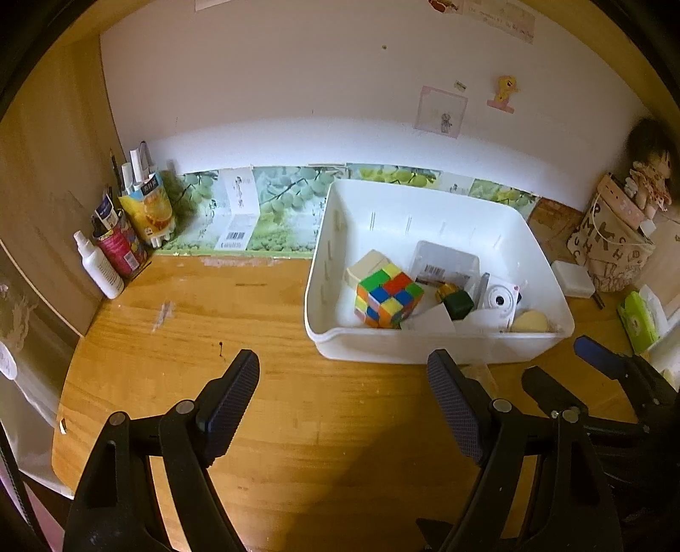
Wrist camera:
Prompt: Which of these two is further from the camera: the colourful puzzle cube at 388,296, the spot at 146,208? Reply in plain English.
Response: It would be the spot at 146,208.

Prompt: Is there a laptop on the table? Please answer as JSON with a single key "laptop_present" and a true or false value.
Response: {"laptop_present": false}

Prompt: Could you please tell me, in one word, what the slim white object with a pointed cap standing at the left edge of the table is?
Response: Bottle

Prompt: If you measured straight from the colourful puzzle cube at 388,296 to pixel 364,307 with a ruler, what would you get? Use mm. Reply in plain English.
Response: That's roughly 34 millimeters.

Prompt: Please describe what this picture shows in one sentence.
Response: A robot's black grippers reach over a wooden table that holds a white plastic bin of small items, including a colourful puzzle cube, with containers of pens to the left and a doll to the right.

